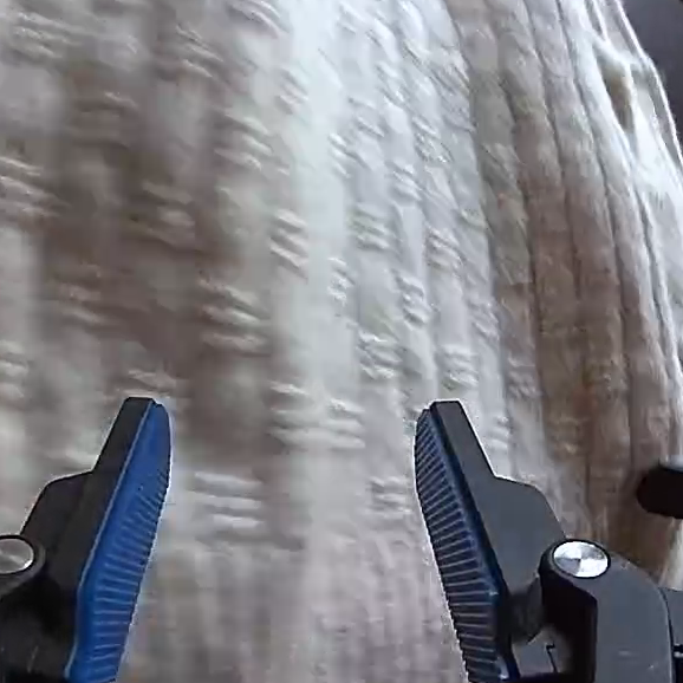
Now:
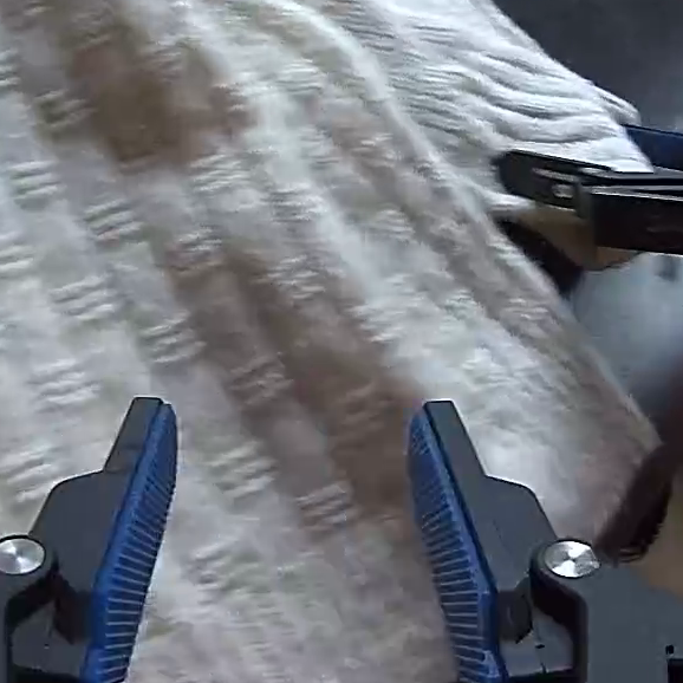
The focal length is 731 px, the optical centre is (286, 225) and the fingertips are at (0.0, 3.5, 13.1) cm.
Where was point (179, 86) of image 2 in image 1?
[598, 195]
